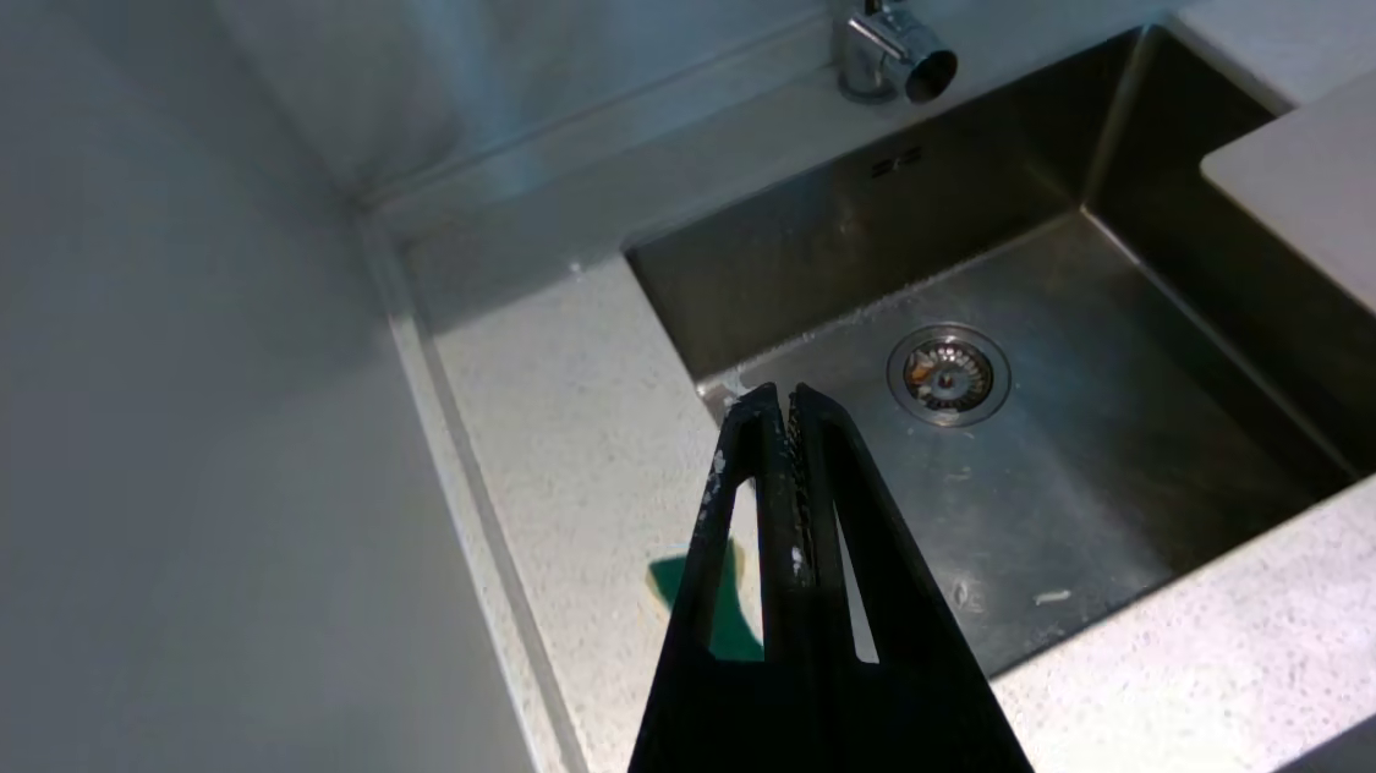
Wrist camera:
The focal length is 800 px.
A grasp on the drain at <946, 362> requires a jaw opening of about 0.113 m.
